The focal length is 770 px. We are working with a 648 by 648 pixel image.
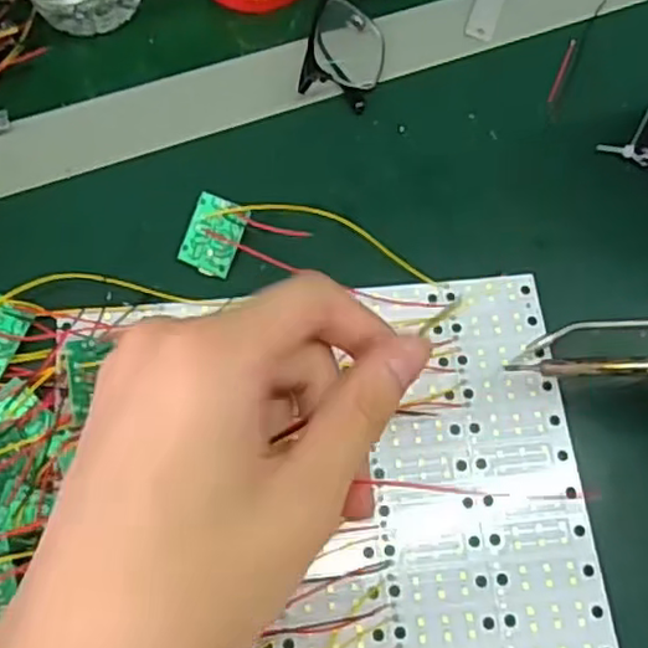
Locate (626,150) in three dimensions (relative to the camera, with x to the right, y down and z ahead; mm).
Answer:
(158, -91, 402)

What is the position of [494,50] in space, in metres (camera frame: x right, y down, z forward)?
(0.096, -0.154, 0.425)

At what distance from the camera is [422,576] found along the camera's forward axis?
333 mm

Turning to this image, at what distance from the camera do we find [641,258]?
0.385 meters

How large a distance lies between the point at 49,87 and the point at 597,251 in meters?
0.335

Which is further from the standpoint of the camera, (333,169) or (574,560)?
(333,169)

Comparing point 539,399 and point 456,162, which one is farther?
point 456,162

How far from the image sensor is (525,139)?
0.406 meters

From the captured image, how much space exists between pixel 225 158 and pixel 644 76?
23.4cm

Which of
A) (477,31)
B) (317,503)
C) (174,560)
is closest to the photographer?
(174,560)

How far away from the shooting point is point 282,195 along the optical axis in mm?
392

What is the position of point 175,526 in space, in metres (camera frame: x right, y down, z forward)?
(-0.035, 0.047, 0.183)

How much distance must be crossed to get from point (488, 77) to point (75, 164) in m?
0.229

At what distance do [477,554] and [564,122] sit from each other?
0.750 ft

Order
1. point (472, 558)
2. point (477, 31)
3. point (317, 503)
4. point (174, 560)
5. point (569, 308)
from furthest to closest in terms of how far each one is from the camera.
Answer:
point (477, 31), point (569, 308), point (472, 558), point (317, 503), point (174, 560)

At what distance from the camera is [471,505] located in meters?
0.343

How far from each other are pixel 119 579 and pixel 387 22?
0.346 meters

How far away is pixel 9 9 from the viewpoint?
424 millimetres

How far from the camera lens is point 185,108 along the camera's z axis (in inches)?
16.02

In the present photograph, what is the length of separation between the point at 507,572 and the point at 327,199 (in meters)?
0.194

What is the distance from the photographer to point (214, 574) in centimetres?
19.1

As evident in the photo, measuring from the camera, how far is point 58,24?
42.7 cm

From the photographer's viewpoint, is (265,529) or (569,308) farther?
(569,308)
